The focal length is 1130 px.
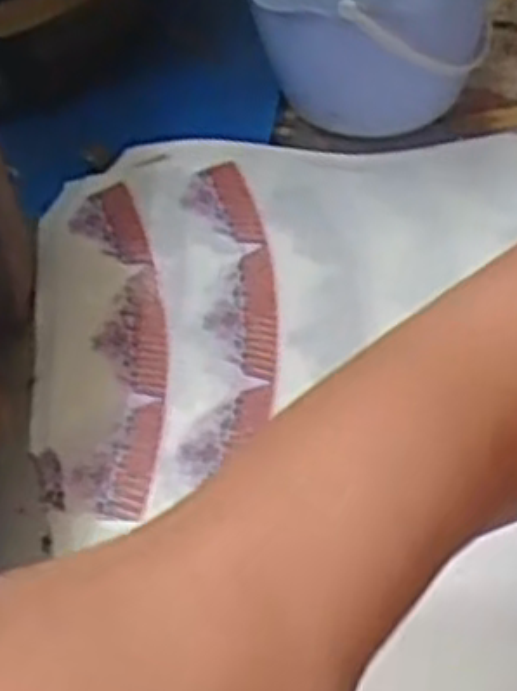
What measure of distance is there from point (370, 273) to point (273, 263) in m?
0.048

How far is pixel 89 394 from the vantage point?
0.525m

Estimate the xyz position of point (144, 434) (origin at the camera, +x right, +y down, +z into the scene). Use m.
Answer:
(-0.049, 0.039, 0.501)

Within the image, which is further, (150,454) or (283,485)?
(150,454)

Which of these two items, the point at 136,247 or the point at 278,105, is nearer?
the point at 136,247

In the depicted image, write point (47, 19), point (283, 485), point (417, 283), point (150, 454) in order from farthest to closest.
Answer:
point (47, 19), point (417, 283), point (150, 454), point (283, 485)

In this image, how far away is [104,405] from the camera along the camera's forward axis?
1.696 ft

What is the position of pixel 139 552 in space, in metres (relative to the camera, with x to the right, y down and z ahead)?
(-0.023, 0.041, 0.226)

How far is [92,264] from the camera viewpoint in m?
0.576

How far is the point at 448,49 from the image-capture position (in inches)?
23.04

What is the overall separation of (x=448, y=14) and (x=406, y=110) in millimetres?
83

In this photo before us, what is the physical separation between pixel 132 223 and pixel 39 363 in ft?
0.304

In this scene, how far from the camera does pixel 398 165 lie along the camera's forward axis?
2.010 ft

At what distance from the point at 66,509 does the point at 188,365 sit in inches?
3.54

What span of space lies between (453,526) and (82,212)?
1.309ft

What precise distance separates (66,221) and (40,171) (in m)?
0.050

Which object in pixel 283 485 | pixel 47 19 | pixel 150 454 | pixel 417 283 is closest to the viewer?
pixel 283 485

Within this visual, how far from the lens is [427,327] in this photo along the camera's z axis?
28.9 centimetres

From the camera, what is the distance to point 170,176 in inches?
23.88

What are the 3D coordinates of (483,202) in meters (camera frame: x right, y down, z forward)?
(0.119, -0.076, 0.588)

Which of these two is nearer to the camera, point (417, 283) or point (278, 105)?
point (417, 283)

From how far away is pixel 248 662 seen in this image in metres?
0.206

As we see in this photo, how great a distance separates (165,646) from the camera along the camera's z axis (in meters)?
0.203
